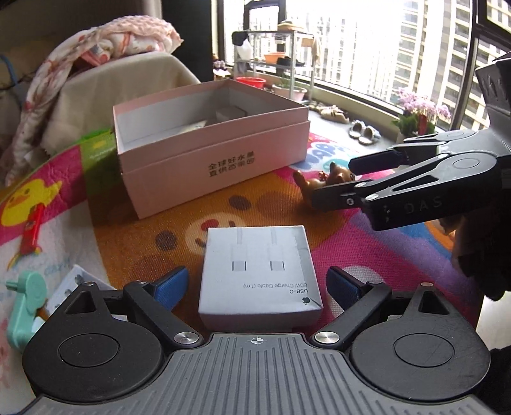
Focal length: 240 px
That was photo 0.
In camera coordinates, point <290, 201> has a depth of 8.8 inches.
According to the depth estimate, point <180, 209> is 8.4 inches from the camera.
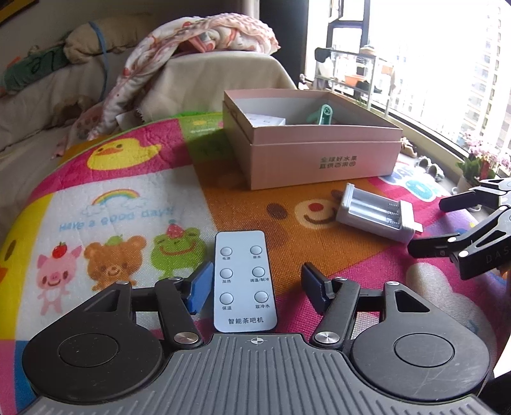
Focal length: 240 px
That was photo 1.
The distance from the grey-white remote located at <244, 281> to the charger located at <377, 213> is 5.8 inches.
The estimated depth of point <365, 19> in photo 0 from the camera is 61.4 inches.
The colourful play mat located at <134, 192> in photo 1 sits 9.4 inches from the camera.
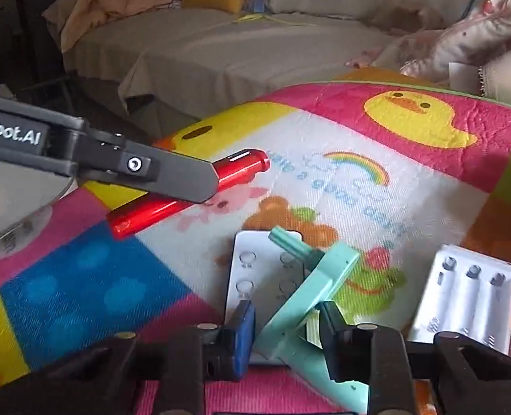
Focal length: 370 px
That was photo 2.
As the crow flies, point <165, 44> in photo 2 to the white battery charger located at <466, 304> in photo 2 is 43.9 inches.
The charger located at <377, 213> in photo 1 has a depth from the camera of 8.3 inches.
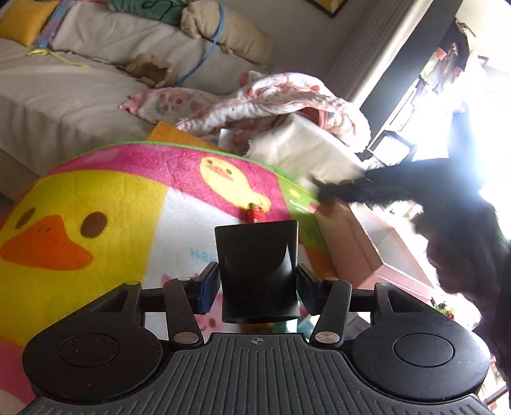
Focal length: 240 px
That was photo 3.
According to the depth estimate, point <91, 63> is 25.4 inches from the camera.
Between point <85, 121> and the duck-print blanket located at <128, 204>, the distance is 15.6 inches.
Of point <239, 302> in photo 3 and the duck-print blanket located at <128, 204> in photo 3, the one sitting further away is the duck-print blanket located at <128, 204> in photo 3.
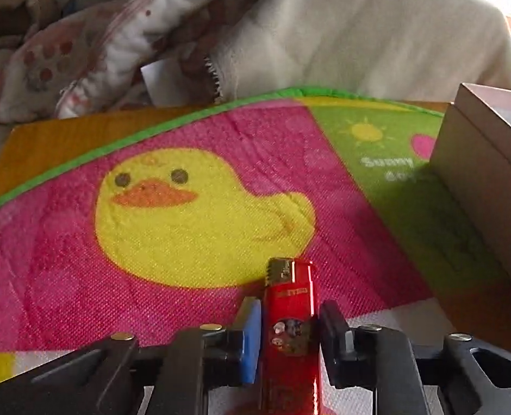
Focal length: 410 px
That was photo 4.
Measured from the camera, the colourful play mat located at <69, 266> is 7.0 inches away.
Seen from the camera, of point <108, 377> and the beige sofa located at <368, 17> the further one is the beige sofa located at <368, 17>.
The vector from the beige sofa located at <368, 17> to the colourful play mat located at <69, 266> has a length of 12.4 inches.
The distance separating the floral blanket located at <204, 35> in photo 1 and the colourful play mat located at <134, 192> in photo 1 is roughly 15.7 inches.
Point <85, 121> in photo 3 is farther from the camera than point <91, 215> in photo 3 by 9.6 inches.
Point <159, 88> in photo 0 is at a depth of 16.4 inches.
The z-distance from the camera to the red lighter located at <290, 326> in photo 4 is 5.4 inches.
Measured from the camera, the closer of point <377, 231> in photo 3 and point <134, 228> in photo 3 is point <134, 228> in photo 3.
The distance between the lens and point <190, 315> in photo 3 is 2.8 inches.
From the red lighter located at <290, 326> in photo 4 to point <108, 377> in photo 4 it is 3.0 inches.
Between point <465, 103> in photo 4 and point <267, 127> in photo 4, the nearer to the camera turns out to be point <465, 103> in photo 4.
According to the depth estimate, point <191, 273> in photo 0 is 6.4 inches from the camera.
